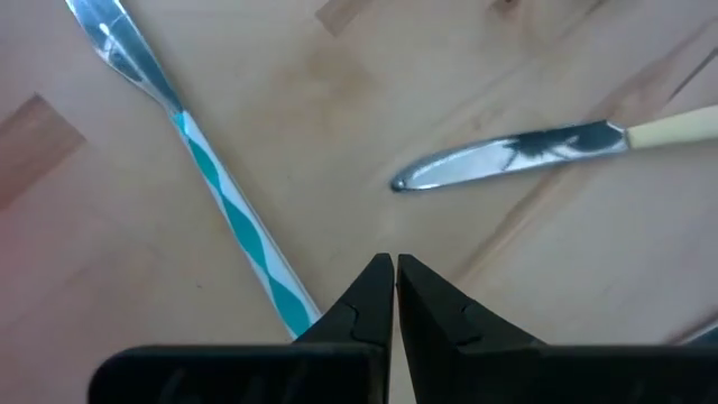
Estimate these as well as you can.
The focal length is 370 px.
Suppose someone pokes the blade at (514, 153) so it slides right in the picture; does it go away from the centre or toward the centre of the frame?
away from the centre
Which direction of camera yaw, right or left, would bring the blade closer to the middle of the image?
right
